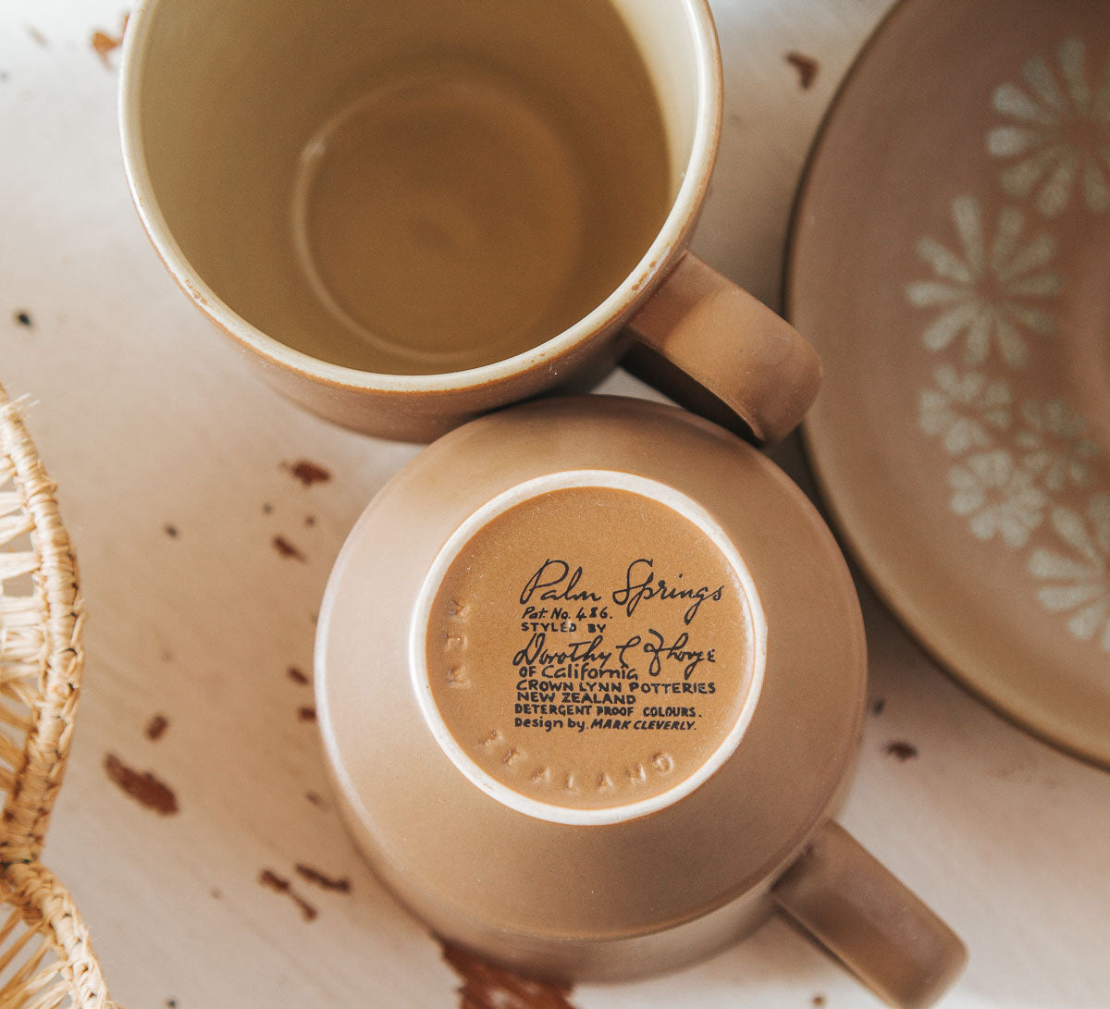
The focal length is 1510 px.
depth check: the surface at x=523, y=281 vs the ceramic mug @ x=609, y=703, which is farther The surface at x=523, y=281
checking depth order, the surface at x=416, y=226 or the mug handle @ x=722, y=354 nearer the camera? The mug handle @ x=722, y=354
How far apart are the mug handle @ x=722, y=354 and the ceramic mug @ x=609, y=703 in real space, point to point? 52 mm
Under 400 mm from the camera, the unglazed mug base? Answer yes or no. Yes
